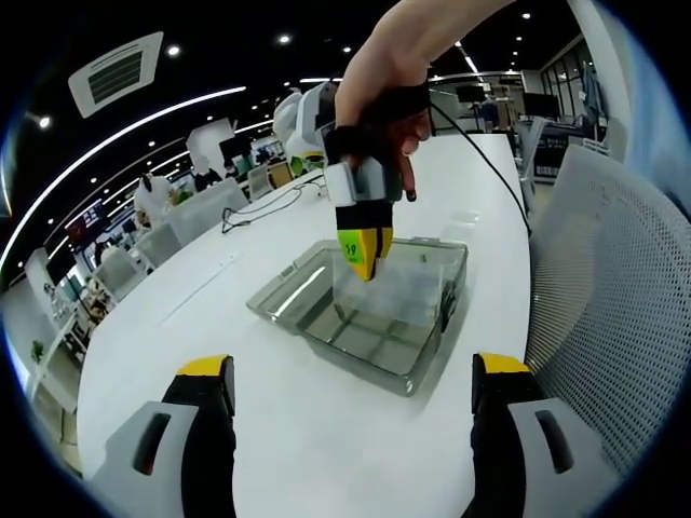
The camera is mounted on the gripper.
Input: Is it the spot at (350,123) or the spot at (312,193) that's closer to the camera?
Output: spot at (350,123)
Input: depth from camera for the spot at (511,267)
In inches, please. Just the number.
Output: 9.2
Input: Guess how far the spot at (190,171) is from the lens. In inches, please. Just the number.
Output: 168.5
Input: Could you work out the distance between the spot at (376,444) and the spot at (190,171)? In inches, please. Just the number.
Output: 243.2
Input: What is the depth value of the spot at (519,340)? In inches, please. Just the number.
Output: 6.2
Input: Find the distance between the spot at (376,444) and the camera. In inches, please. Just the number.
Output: 5.0
